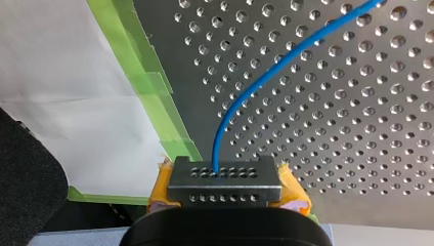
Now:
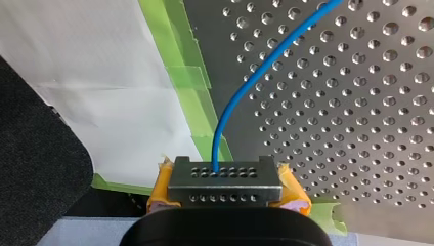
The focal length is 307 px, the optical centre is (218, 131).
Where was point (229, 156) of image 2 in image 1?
[199, 158]
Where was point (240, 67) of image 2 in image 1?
[197, 70]
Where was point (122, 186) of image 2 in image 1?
[98, 196]
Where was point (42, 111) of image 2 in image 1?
[10, 126]
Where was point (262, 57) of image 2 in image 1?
[218, 60]
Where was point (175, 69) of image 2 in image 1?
[136, 76]
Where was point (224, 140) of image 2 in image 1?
[192, 143]
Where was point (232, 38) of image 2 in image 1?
[187, 42]
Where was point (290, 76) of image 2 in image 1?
[246, 76]
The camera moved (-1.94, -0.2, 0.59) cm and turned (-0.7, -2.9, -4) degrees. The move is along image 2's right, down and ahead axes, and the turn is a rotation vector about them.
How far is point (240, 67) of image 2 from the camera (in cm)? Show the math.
Same point in image 1: (197, 70)
Lens distortion: small
Corrected for the turn = (197, 70) rotated by (0.7, 2.9, 4) degrees = (217, 65)
Shift in x = 217 − 240 = -23 px
Pixels from centre = 217 − 218 = -1 px
Depth = (focal length × move right − pixels from centre × move ahead) / shift = (307 × (-1.94) − (-1) × 0.59) / (-23) = (-595.58 − (-0.59)) / (-23) = -594.99 / (-23) = 25.9 cm
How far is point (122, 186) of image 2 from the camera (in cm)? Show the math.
Same point in image 1: (98, 196)
Lens distortion: small
Corrected for the turn = (98, 196) rotated by (0.7, 2.9, 4) degrees = (112, 183)
Shift in x = 112 − 122 = -10 px
Pixels from centre = 112 − 218 = -106 px
Depth = (focal length × move right − pixels from centre × move ahead) / shift = (307 × (-1.94) − (-106) × 0.59) / (-10) = (-595.58 − (-62.54)) / (-10) = -533.04 / (-10) = 53.3 cm
